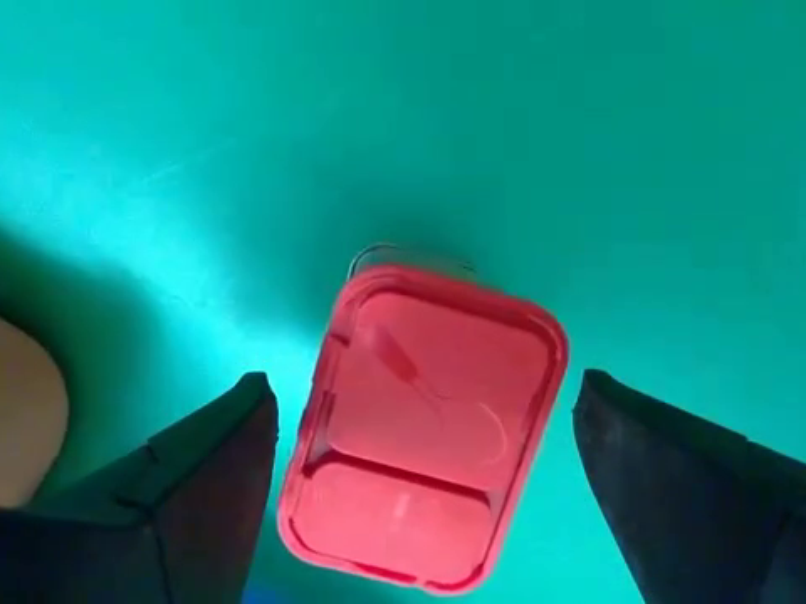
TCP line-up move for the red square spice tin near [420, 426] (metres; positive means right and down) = [-0.001, 0.003]
